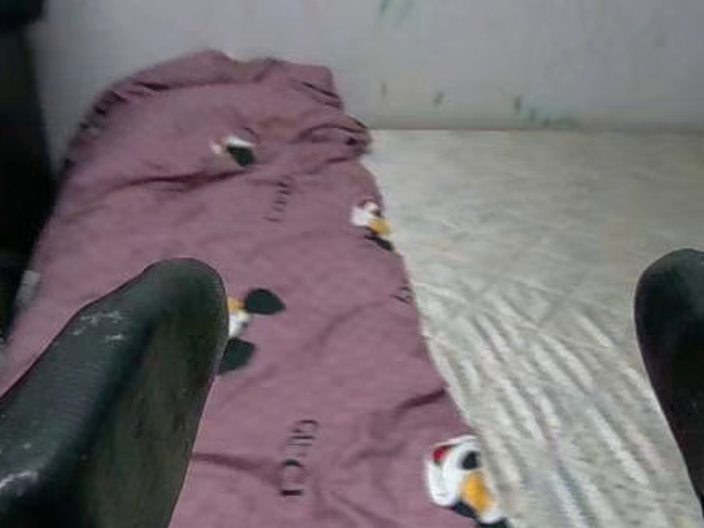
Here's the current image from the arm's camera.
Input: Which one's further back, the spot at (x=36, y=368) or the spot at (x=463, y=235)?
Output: The spot at (x=463, y=235).
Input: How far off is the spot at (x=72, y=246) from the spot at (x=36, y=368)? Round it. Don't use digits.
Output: Eighty-five centimetres.
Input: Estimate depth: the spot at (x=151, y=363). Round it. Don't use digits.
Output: Eight centimetres.
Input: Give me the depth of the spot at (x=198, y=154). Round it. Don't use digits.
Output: One hundred four centimetres.
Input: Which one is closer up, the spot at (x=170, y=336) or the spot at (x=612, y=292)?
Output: The spot at (x=170, y=336).
